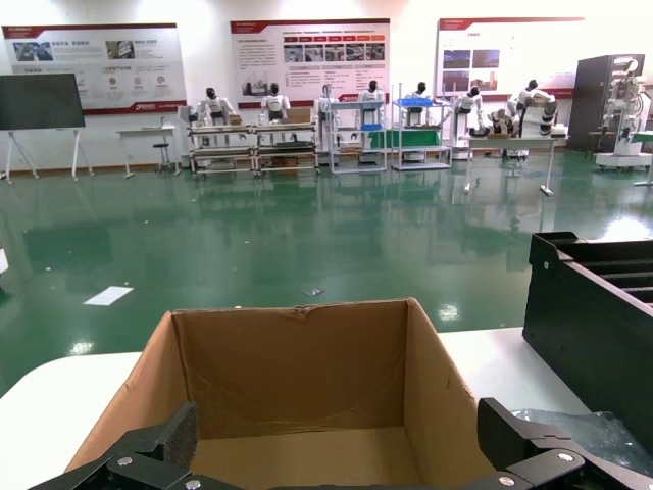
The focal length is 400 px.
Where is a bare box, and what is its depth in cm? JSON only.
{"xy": [297, 379], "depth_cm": 41.4}
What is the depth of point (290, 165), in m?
6.537
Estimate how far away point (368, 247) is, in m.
3.254
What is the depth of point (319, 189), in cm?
531.4
